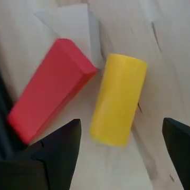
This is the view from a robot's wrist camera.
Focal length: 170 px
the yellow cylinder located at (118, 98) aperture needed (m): 0.028
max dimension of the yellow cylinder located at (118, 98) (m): 0.059
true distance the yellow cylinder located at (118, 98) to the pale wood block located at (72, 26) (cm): 5.6
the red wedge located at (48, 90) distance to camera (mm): 114
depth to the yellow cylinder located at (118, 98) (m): 0.112
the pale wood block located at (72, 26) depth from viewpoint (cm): 11.2
